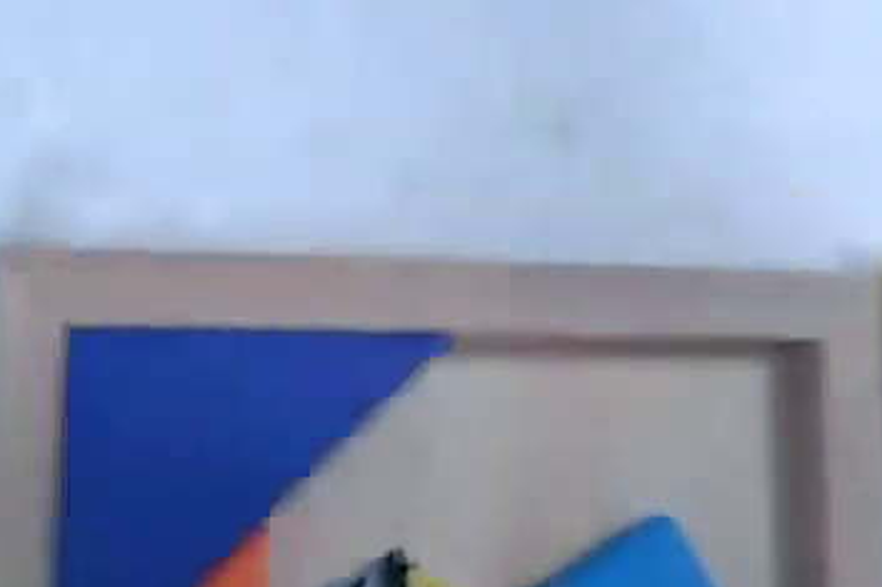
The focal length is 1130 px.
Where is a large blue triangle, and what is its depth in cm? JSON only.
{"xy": [196, 428], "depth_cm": 14.1}
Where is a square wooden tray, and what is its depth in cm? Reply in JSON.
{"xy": [600, 398], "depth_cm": 16.2}
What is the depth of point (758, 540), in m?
0.165
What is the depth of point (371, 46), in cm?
16.1
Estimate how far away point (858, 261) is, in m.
0.174
